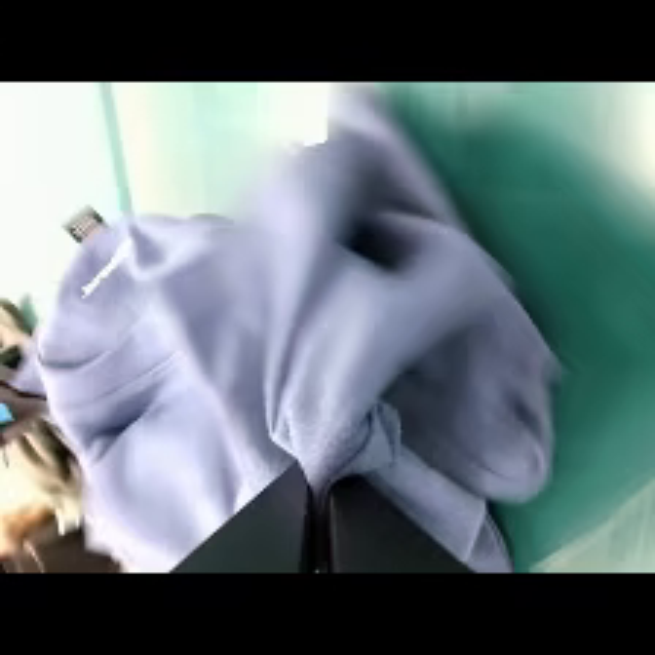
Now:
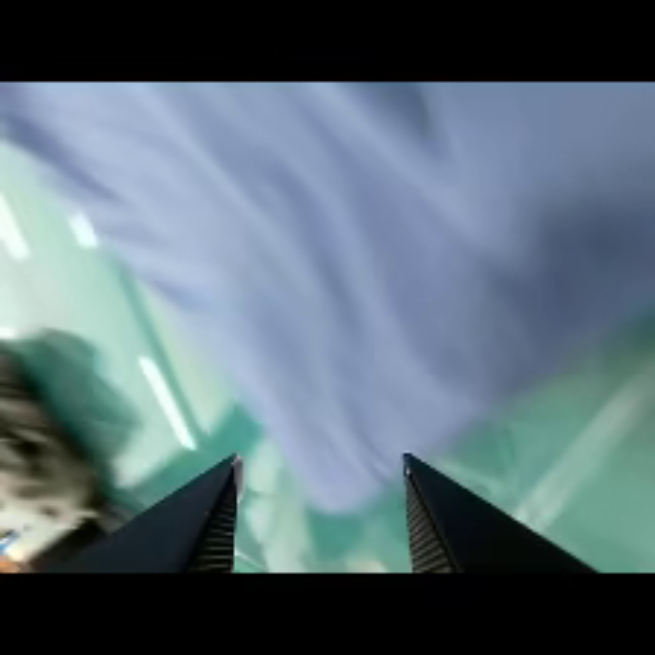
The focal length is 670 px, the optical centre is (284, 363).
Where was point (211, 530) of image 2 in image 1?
on the gripper
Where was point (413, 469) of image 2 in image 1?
on the gripper
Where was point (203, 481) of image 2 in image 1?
on the gripper
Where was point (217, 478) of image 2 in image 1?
on the gripper
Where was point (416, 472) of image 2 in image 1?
on the gripper
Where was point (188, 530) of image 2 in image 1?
on the gripper
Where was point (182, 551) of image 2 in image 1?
on the gripper
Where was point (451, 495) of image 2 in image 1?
on the gripper
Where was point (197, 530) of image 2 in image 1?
on the gripper
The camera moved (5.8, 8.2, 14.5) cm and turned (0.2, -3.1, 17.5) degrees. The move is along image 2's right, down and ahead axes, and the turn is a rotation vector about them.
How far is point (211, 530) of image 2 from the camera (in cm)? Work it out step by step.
In image 1: it moves with the camera, so can't triangulate
Depth ≈ 16.6 cm
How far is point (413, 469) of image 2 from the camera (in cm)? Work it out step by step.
In image 1: it moves with the camera, so can't triangulate
Depth ≈ 18.1 cm
